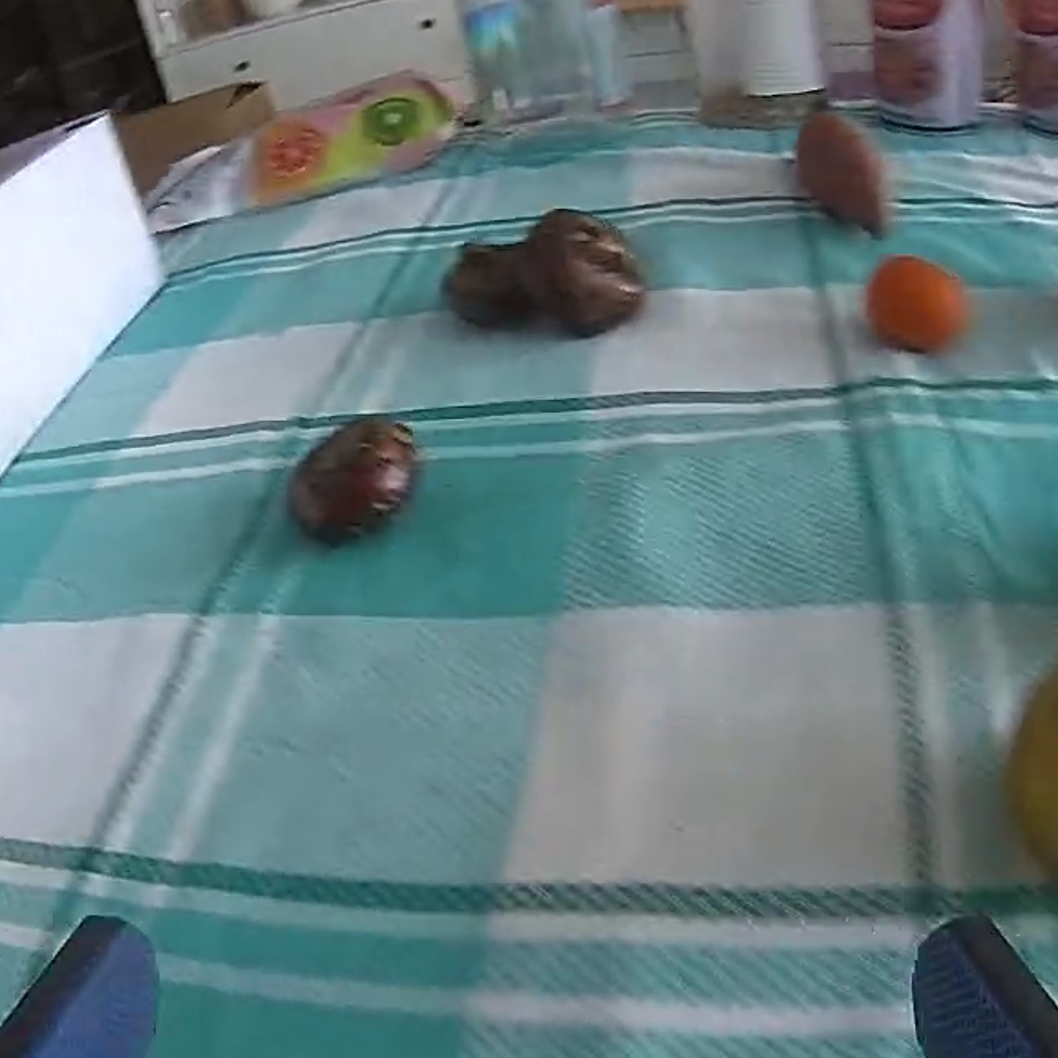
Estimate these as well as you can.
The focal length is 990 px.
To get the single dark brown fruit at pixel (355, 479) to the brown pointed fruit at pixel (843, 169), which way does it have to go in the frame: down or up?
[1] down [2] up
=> 2
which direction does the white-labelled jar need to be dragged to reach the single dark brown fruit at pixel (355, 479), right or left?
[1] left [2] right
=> 1
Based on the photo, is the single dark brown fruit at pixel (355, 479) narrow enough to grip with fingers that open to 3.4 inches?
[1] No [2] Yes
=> 2
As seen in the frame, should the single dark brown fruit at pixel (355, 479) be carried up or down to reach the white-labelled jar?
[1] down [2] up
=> 2
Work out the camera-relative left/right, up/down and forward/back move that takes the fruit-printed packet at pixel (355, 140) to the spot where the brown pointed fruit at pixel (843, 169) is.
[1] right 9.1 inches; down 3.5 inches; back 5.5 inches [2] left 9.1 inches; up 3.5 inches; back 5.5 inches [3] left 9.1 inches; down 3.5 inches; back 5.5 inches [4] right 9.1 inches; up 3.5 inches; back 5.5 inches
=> 1
